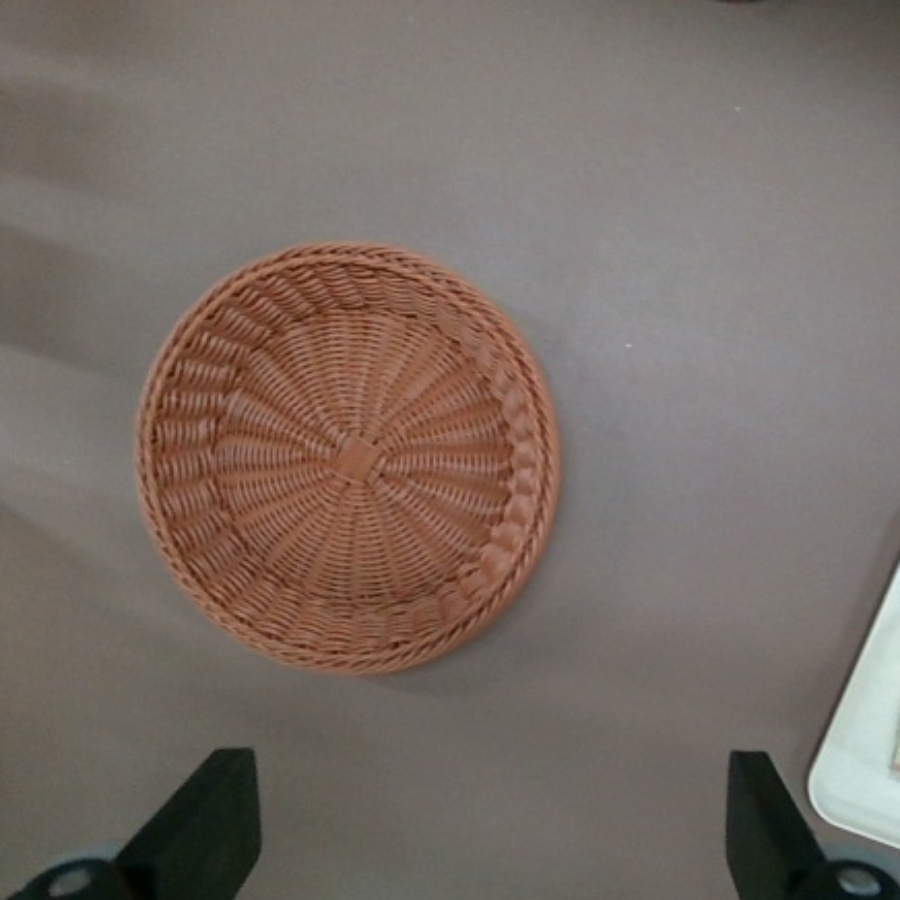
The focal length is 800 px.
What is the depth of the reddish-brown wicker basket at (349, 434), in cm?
54.1
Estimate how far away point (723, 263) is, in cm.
57.6
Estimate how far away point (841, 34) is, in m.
0.559
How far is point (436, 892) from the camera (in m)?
0.627
